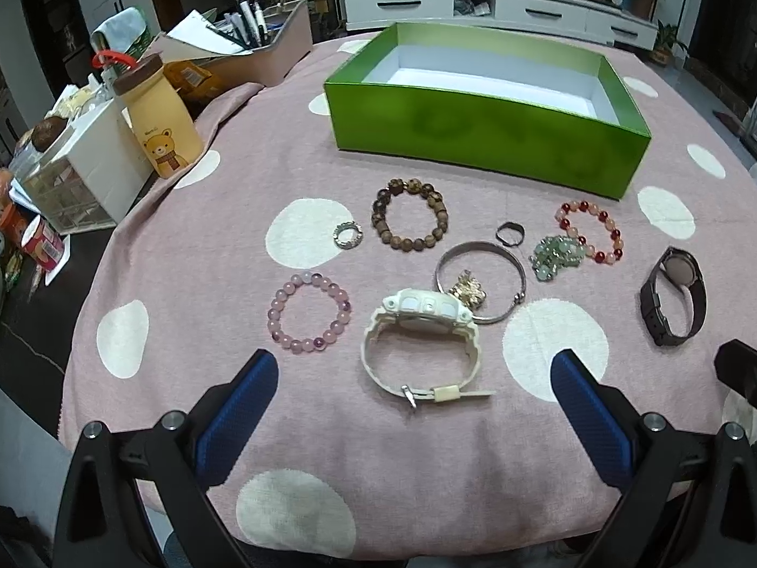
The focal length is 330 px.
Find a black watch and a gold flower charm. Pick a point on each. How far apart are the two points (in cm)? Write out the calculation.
Black watch: at (678, 266), depth ~ 19.5 cm
Gold flower charm: at (468, 290), depth ~ 20.0 cm
Offset in the image plane ~ 17.0 cm
Depth offset = 20.0 - 19.5 = 0.5 cm
Total distance = sqrt(offset in the image plane**2 + depth offset**2) = sqrt(17.0**2 + 0.5**2) = 17.0 cm
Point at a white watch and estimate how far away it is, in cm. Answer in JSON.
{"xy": [417, 309], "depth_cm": 16.3}
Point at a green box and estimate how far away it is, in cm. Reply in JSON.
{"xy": [507, 102], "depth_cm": 22.0}
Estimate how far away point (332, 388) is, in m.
0.178
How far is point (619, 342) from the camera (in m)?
0.185
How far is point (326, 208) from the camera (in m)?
0.261
